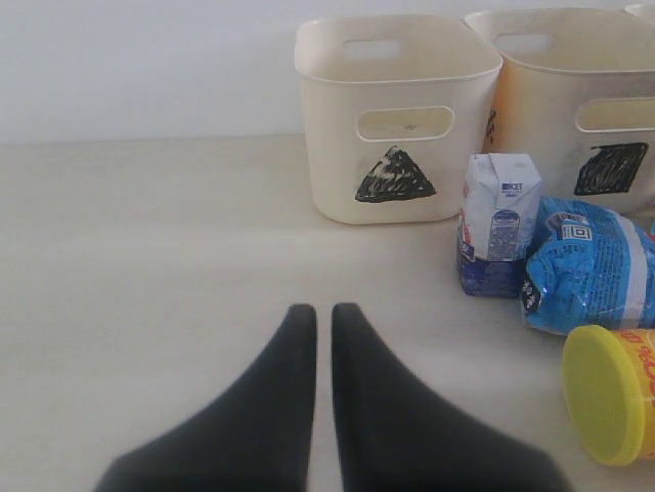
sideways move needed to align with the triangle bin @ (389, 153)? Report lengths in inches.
Best guess: 2.1 inches to the right.
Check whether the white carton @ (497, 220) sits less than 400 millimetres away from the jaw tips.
yes
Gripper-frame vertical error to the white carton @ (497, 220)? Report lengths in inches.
You'd move 1.9 inches down.
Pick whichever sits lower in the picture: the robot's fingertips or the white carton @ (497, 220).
The robot's fingertips are lower in the picture.
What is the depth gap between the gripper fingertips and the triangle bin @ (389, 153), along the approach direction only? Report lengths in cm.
Approximately 32.7 centimetres.
